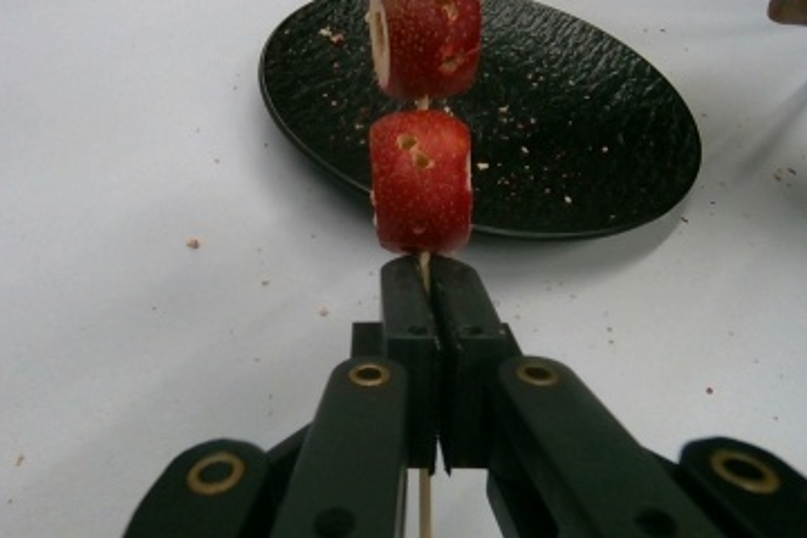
With the gripper opened to 30mm, will the fruit at pixel (422, 193) fit between the fingers? Return a boolean.
True
Next, the distance between the fruit at pixel (422, 193) and the round black plate at pixel (577, 117). Answer in millimeters. Tell me briefly.
Straight line: 194mm.
Please compare the fruit at pixel (422, 193) and the round black plate and say which is nearer to the camera. Tell me briefly.
The fruit is closest.
If you measured the fruit at pixel (422, 193) with a tape, what would you get along its longest side (millimeters)? Tell me briefly.
26mm.
